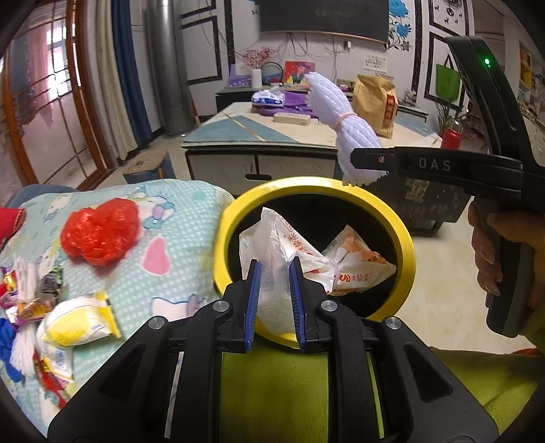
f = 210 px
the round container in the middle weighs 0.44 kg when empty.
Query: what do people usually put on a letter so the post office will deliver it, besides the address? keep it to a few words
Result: a postage stamp
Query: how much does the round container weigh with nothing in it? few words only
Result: 0.44 kg
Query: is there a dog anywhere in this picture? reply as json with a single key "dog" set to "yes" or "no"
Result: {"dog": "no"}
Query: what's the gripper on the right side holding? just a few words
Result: a pale purple twisted bundle
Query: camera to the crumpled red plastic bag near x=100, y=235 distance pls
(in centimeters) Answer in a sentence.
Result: The distance from the camera to the crumpled red plastic bag near x=100, y=235 is 14.2cm.
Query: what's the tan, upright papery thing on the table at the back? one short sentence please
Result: it looks like a brown paper bag.
